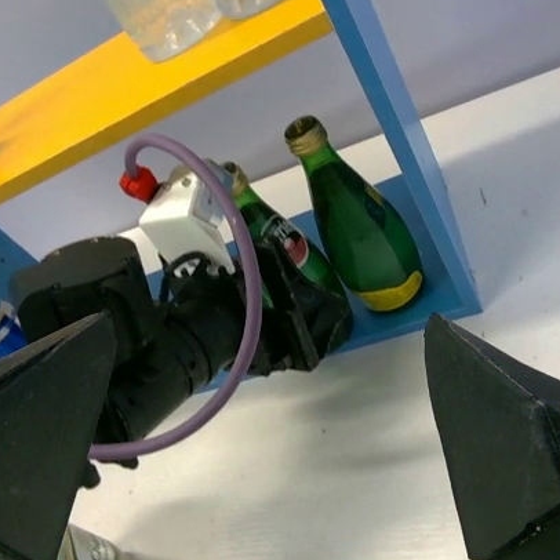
Q: For my lab report, what is the width of the green bottle at <371, 247> (centimeters)? Return JSON.
A: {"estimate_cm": 5.4}
Q: distance camera the green bottle at <371, 247>
Answer in centimeters. Return JSON.
A: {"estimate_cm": 42.0}
